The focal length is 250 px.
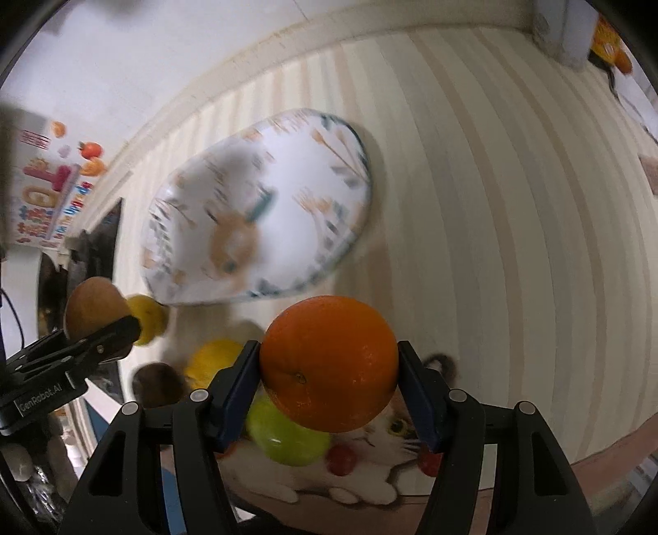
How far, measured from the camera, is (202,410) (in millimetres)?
65

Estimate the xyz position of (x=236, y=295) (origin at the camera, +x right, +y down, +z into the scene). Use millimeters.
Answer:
(-70, 12, 190)

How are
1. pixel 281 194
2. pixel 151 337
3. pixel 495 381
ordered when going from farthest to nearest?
1. pixel 151 337
2. pixel 281 194
3. pixel 495 381

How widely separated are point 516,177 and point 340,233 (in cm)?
14.1

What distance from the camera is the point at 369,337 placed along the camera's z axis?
0.312 ft

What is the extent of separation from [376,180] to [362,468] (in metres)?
0.223

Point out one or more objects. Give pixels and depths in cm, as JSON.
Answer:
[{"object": "cat-shaped mat", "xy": [370, 473], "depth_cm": 15.5}, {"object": "green apple", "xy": [284, 440], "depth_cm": 13.6}, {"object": "yellow lemon", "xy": [214, 362], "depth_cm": 16.5}, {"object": "plate", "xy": [296, 181], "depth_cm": 19.5}]

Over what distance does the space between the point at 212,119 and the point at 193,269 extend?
215mm

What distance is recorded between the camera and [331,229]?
0.178 meters

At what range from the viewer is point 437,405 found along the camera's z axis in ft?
0.224

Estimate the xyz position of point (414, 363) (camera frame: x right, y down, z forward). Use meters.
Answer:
(0.034, 0.032, 0.092)

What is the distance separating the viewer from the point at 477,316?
0.143 metres

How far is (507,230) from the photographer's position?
0.139 metres

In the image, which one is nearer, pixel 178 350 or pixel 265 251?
pixel 265 251

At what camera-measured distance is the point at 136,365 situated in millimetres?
291

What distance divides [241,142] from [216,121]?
12.3cm

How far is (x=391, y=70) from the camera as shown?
0.181m

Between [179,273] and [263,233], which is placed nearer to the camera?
[263,233]
